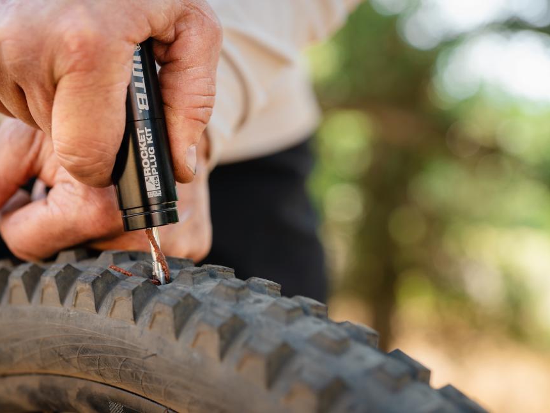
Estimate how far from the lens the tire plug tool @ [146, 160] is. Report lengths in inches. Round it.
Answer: 14
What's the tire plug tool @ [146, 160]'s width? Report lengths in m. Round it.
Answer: 0.02
